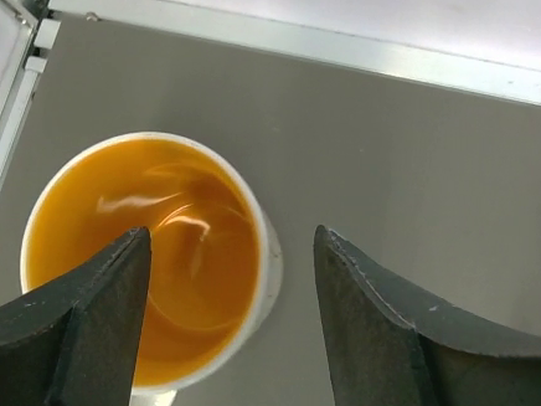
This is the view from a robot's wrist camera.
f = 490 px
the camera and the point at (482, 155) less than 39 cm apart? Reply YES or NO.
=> YES
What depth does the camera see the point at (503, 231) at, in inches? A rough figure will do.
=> 11 in
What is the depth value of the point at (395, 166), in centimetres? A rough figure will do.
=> 28 cm
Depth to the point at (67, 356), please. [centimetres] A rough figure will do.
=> 8 cm
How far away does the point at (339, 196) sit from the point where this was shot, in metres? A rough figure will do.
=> 0.28 m
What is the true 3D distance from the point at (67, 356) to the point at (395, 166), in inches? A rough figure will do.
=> 9 in
